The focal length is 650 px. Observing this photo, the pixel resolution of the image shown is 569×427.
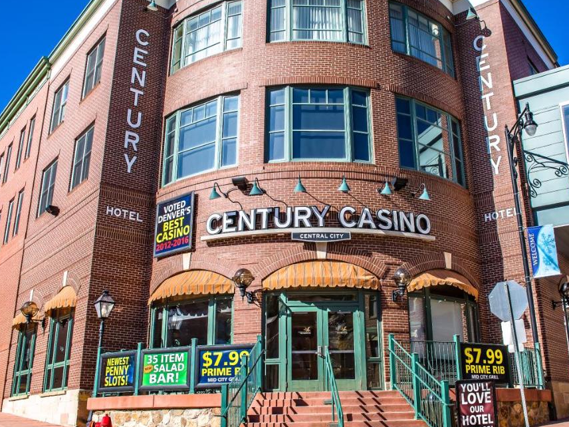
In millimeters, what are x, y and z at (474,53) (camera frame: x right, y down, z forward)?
(6234, -5252, 20811)

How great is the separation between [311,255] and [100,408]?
6.30 meters

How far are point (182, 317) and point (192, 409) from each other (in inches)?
131

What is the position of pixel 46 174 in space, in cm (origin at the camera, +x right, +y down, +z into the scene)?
(-873, -144, 2427)

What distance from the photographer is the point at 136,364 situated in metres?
15.6

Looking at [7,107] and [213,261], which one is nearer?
[213,261]

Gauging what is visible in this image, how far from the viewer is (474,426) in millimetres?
11646

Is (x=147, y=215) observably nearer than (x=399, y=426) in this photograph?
No

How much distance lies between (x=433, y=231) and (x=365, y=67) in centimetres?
510

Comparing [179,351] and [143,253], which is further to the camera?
[143,253]

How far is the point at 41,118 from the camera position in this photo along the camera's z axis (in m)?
26.6

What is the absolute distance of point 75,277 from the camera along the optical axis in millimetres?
18799

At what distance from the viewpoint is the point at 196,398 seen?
14.5 metres

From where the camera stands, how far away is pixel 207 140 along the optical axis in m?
18.7

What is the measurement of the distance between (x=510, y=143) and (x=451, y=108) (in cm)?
430

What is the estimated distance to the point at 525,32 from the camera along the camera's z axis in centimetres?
2269

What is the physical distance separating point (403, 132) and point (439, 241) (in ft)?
10.9

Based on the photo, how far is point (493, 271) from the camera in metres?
18.5

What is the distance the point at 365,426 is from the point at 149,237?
915 centimetres

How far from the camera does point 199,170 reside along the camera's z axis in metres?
18.6

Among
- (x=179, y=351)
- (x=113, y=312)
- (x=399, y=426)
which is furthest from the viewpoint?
(x=113, y=312)

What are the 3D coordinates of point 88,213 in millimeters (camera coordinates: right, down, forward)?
(-5630, 4, 18904)

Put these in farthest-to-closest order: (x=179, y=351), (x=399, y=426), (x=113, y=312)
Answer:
(x=113, y=312) → (x=179, y=351) → (x=399, y=426)
